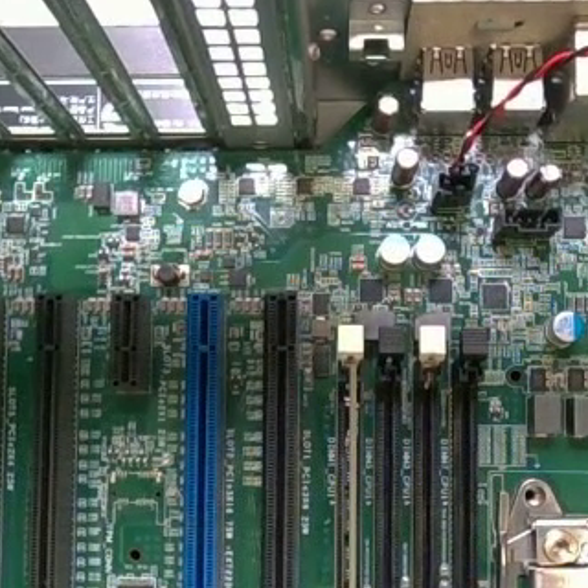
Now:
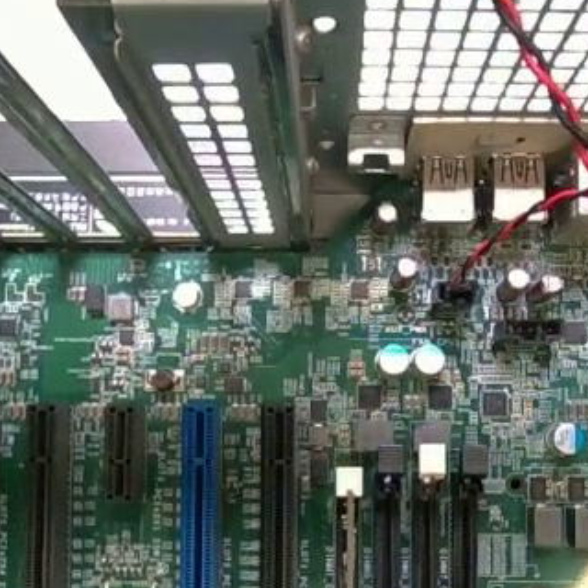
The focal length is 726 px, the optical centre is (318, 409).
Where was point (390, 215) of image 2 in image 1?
[391, 108]
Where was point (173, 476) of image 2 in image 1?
[178, 369]
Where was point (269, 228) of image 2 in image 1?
[273, 120]
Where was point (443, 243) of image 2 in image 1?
[443, 141]
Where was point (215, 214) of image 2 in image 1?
[222, 106]
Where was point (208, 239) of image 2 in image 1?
[214, 137]
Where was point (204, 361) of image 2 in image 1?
[209, 256]
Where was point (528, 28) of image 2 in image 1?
out of view
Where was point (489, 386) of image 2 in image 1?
[489, 280]
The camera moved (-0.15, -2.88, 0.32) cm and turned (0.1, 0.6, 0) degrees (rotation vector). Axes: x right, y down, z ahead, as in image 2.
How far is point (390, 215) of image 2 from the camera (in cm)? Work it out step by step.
In image 1: (391, 108)
Lens distortion: small
With the camera's turn undone = (391, 108) rotated by (-0.1, -0.6, 0) degrees = (383, 110)
Disparity in y = 110 - 215 = -105 px
Pixels from centre = 110 - 409 = -299 px
Depth = (focal length × move down - pixels from centre × move ahead) / disparity = (726 × (-2.88) - (-299) × 0.32) / (-105) = (-2090.88 - (-95.68)) / (-105) = -1995.2 / (-105) = 19.0 cm
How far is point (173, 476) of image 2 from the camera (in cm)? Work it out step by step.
In image 1: (178, 369)
Lens distortion: small
With the camera's turn undone = (178, 369) rotated by (-0.1, -0.6, 0) degrees = (170, 370)
Disparity in y = 370 - 476 = -106 px
Pixels from centre = 370 - 409 = -39 px
Depth = (focal length × move down - pixels from centre × move ahead) / disparity = (726 × (-2.88) - (-39) × 0.32) / (-106) = (-2090.88 - (-12.48)) / (-106) = -2078.4 / (-106) = 19.6 cm
